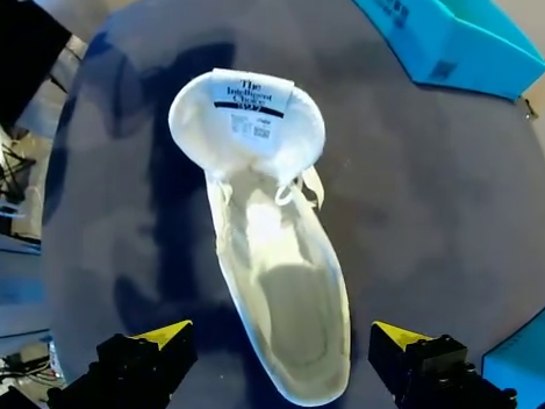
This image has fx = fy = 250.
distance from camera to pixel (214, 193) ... 16.2 cm
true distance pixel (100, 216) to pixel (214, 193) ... 22.6 cm
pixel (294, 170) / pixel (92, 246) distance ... 29.3 cm
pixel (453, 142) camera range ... 27.0 cm
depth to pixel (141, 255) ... 25.6 cm
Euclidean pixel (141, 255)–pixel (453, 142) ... 43.7 cm
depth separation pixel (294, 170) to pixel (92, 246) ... 11.9 cm
